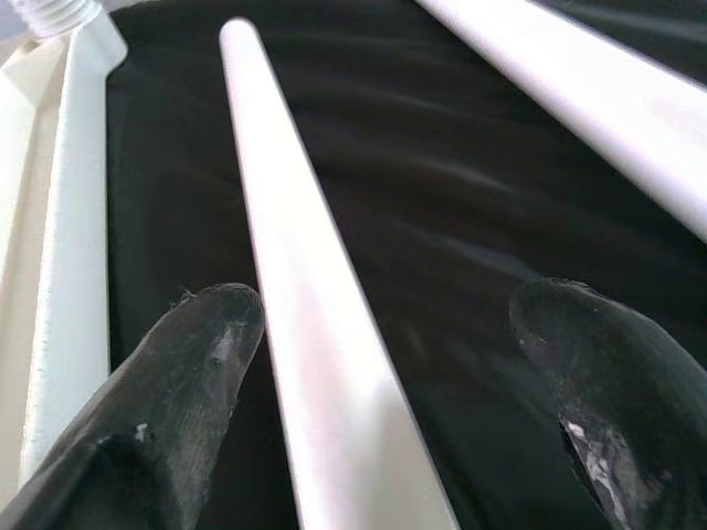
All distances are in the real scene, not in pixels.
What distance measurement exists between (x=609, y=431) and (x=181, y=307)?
7.3 cm

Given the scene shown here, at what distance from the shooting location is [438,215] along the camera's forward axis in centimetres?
18.6

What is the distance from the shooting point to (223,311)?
80 mm

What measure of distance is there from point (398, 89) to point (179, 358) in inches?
8.69

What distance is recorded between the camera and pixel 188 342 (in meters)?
0.07

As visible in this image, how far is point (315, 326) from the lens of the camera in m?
0.15

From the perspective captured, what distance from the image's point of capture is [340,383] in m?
0.13

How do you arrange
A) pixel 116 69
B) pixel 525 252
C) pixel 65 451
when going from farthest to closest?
pixel 116 69 → pixel 525 252 → pixel 65 451

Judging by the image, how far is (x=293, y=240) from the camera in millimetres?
173

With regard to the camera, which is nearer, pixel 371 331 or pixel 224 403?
pixel 224 403

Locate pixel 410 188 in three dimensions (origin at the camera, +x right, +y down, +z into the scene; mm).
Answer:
(27, -32, 199)

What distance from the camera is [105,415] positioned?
2.28 inches

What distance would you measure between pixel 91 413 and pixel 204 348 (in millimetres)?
18

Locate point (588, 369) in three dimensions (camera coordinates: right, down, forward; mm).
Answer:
(39, 18, 72)

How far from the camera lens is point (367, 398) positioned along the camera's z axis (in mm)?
130

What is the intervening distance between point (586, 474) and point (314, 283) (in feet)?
0.33

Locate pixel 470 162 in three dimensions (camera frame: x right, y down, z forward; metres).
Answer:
(0.054, -0.044, 0.199)

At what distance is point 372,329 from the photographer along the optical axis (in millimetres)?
154

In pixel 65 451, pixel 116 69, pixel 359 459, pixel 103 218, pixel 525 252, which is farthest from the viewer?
pixel 116 69

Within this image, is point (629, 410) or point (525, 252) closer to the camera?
point (629, 410)

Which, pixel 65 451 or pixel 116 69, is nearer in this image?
pixel 65 451

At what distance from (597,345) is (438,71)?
21.8 centimetres
